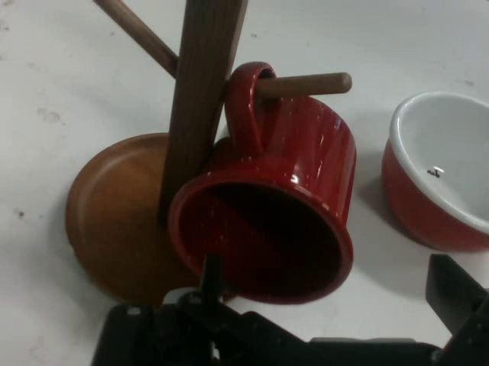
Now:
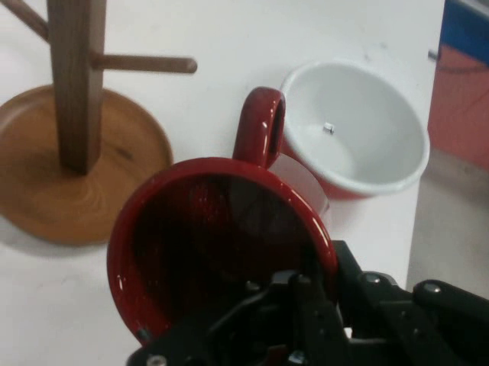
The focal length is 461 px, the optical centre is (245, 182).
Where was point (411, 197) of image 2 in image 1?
out of view
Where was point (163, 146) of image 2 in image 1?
hidden
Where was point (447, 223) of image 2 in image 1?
out of view
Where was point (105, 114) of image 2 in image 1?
hidden
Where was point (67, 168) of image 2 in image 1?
[164, 223]
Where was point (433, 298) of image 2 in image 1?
on the gripper
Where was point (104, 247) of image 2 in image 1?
hidden
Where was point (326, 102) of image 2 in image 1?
[431, 142]
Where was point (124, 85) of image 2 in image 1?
hidden
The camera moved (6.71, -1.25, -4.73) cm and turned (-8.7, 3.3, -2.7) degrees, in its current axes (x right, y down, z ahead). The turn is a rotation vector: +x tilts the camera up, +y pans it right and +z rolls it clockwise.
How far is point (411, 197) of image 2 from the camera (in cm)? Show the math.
In image 1: out of view, so can't triangulate
Depth ≈ 49.6 cm
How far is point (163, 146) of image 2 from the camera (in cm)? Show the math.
In image 1: hidden, so can't triangulate
Depth ≈ 42.2 cm
